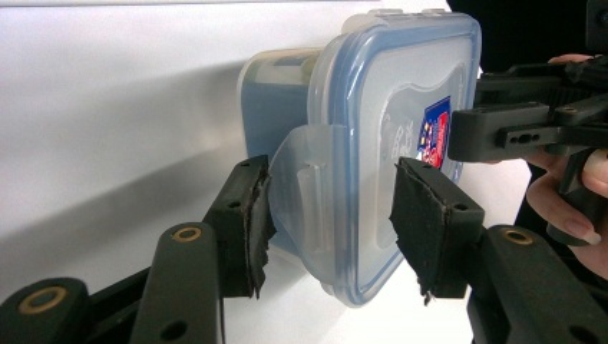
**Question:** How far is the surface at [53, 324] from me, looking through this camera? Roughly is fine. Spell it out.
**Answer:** forty-seven millimetres

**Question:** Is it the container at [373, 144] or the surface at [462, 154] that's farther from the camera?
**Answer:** the surface at [462, 154]

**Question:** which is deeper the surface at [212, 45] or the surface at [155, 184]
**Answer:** the surface at [212, 45]

